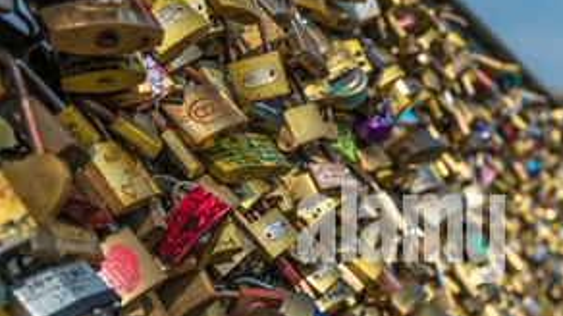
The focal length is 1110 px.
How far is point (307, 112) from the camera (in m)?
0.621
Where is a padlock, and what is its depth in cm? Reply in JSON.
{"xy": [93, 22], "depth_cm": 44.8}
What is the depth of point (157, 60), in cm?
52.0
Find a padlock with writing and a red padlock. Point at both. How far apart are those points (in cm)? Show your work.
Padlock with writing: pixel (60, 305), depth ≈ 43.8 cm
Red padlock: pixel (193, 224), depth ≈ 51.5 cm
Difference in the image plane ≈ 5.1 cm
Depth difference = 51.5 - 43.8 = 7.7 cm
Straight-line distance = √(difference in the image plane² + depth difference²) = √(5.1² + 7.7²) = 9.2 cm
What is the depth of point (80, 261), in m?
0.457
